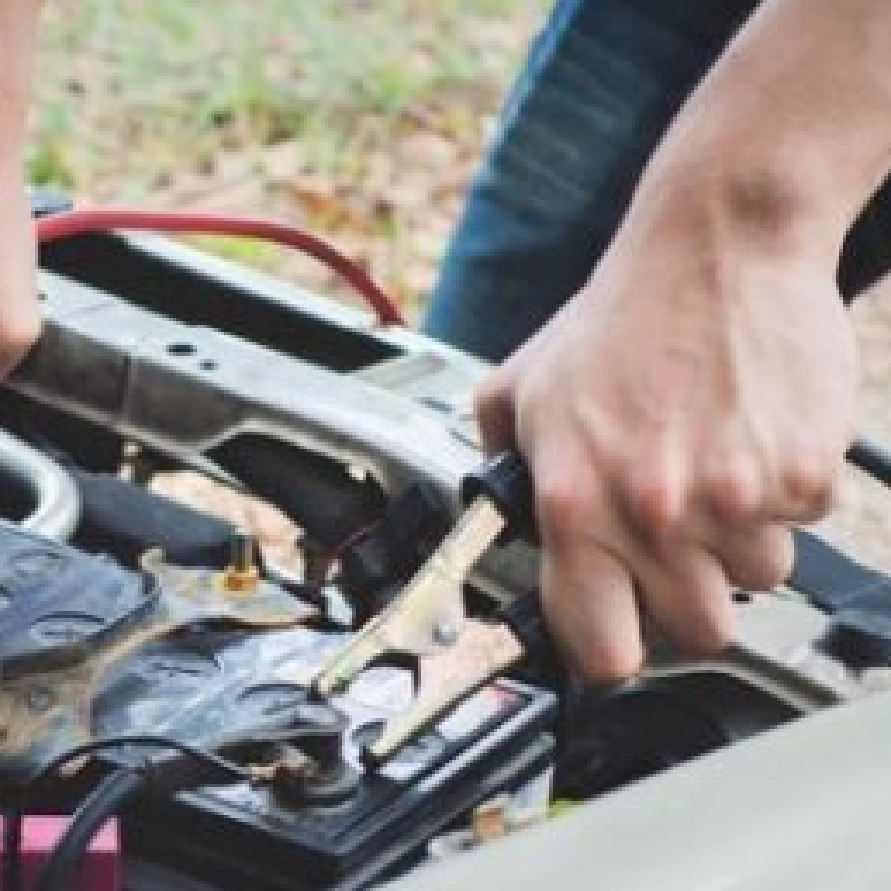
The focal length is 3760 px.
1. What depth would a depth sensor at the camera report for the red wire at column 222, row 229 in millimeters? Roughly is fine. Answer in a sentence.
From where the picture was taken, the red wire at column 222, row 229 is about 1366 mm away.
2. What depth does the camera see the spot at column 764, row 419 at in millimeters? Roughly is fine. Answer in a sentence.
The spot at column 764, row 419 lies at roughly 1063 mm from the camera.
3. Measure the spot at column 616, row 305 to the spot at column 726, row 91, straight line. Use millimeters. Roughly is fine. Answer in a sentence.
The distance of the spot at column 616, row 305 from the spot at column 726, row 91 is about 88 mm.
4. What is the distance between the camera and the rusty metal part at column 84, row 664 in millimeters? Roughly is fine. Answer in a sentence.
The camera is separated from the rusty metal part at column 84, row 664 by 1035 mm.
5. Give me the depth of the spot at column 402, row 747. Use millimeters. Roughly is fine. Answer in a sentence.
The estimated depth of the spot at column 402, row 747 from the camera is 1009 mm.
6. how far the rusty metal part at column 84, row 664 from the red wire at column 222, row 229
Use millimeters. Roughly is fine. Answer in a sentence.
The straight-line distance between the rusty metal part at column 84, row 664 and the red wire at column 222, row 229 is 363 mm.
7. What's the distance from my viewpoint to the spot at column 616, row 305 in millimeters? Roughly is fine. Answer in a sentence.
From the lens, the spot at column 616, row 305 is about 1082 mm away.
